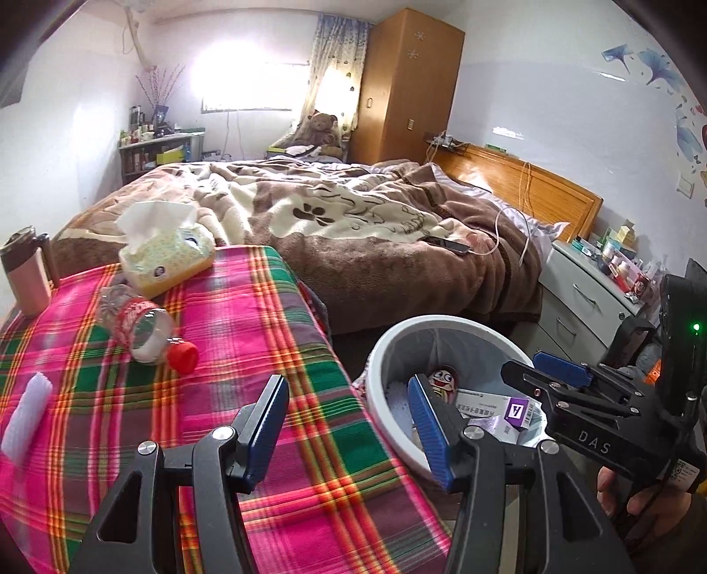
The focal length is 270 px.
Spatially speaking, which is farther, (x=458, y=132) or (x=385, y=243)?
(x=458, y=132)

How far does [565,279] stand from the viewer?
67.7cm

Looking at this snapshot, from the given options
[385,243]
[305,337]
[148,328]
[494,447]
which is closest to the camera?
[494,447]

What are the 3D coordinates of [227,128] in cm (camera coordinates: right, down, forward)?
(-112.0, -166.0, 188.1)

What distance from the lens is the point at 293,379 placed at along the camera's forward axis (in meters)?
0.242

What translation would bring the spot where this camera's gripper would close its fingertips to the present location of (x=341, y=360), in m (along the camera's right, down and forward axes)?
(-0.020, 0.077, 0.468)

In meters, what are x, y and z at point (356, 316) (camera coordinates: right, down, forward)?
(0.013, 0.013, 0.595)

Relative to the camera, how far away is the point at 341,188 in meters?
0.807

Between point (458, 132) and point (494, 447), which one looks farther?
point (458, 132)

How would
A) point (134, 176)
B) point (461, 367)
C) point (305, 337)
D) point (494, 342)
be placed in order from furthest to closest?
point (134, 176)
point (461, 367)
point (494, 342)
point (305, 337)

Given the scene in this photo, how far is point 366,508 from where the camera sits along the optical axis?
0.157 m

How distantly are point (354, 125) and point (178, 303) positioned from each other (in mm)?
2478

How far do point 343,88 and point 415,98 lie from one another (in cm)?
78.6

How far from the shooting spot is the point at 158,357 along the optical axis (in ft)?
0.652

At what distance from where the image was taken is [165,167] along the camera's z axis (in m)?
1.123

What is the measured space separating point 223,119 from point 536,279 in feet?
8.623

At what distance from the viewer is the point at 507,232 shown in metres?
0.800

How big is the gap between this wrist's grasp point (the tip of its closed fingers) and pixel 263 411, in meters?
0.052

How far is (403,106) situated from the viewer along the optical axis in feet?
5.058

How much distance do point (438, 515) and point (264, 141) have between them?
2.721 m

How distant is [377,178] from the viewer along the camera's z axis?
127.1cm

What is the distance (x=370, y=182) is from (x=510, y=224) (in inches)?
26.17

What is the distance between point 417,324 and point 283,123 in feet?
8.310

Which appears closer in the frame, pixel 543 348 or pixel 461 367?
pixel 461 367

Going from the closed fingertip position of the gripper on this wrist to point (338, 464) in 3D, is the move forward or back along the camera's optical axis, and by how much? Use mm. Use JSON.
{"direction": "forward", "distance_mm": 55}

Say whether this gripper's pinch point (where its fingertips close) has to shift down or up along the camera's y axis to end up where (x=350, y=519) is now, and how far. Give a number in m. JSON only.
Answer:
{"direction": "down", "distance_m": 0.111}

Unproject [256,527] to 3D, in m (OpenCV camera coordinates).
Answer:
(-0.064, 0.146, 0.131)
